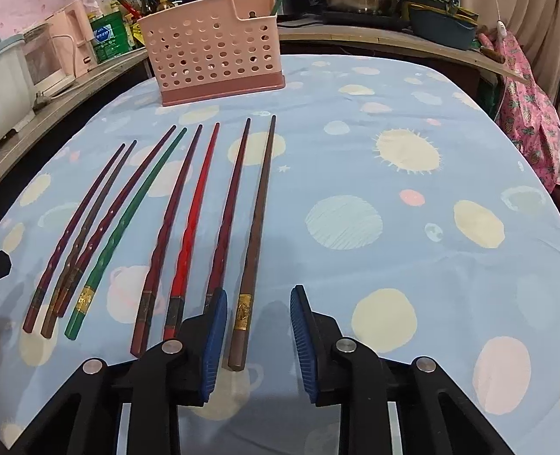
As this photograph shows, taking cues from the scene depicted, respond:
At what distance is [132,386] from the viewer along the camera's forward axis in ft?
0.194

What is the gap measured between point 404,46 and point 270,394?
0.710 m

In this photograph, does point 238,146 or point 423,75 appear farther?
point 423,75

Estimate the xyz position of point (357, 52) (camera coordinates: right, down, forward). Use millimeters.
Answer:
(206, -444, 561)

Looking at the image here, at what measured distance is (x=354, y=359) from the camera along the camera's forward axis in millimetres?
71

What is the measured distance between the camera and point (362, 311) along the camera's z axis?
12.8 cm

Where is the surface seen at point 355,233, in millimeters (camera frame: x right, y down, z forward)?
(46, 4, 161)

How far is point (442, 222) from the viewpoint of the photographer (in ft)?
0.522

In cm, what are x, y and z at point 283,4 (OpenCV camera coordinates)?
(2.8, -76.2, 68.0)

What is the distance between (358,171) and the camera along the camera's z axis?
199mm

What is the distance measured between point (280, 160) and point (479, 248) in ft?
0.547

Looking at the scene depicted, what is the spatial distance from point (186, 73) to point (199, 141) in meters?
0.144

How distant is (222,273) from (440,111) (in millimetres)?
310

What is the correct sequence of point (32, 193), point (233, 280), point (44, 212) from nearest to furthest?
1. point (233, 280)
2. point (44, 212)
3. point (32, 193)

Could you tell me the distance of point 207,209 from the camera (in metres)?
0.186

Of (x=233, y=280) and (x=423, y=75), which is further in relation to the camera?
(x=423, y=75)

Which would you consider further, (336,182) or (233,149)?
(233,149)

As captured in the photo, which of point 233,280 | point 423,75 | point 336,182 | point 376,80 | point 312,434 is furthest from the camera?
point 423,75

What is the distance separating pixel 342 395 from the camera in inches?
2.54

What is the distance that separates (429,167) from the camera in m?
0.196

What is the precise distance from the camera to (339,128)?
24.3 centimetres

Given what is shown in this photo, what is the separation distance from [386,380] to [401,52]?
0.737 meters

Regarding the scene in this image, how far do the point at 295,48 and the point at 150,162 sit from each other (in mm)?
525
